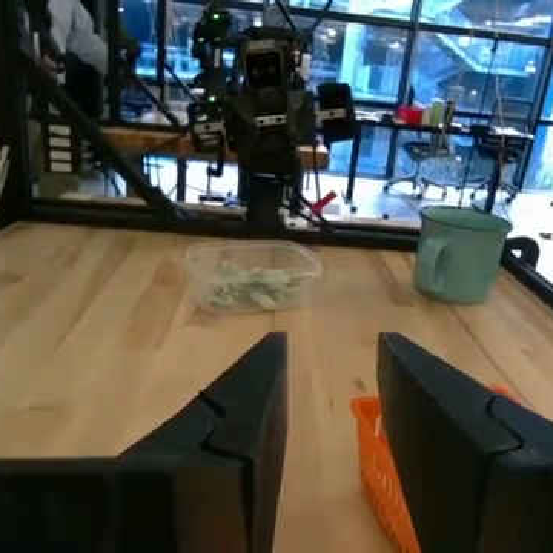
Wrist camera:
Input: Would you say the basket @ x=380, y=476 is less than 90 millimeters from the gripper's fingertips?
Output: no
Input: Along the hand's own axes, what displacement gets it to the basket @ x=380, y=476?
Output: right 36 millimeters, down 146 millimeters, forward 123 millimeters
